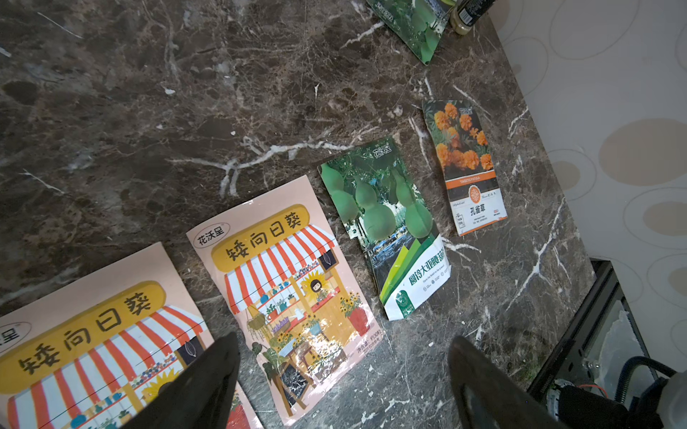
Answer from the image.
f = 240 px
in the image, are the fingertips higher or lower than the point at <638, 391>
higher

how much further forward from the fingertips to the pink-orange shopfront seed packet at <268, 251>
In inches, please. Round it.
4 inches

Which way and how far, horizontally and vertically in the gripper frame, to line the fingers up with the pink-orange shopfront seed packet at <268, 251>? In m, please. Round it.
left by 0.06 meters and down by 0.03 meters

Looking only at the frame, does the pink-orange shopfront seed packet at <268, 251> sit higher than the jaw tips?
yes

